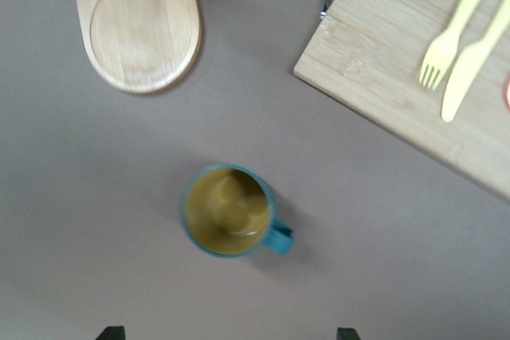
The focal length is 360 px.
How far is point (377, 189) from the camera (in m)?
0.390
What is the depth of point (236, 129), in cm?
40.4
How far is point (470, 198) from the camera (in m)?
0.378
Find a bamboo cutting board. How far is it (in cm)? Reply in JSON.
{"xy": [140, 30], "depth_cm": 39.8}
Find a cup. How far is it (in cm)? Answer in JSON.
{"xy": [228, 218], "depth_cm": 41.0}
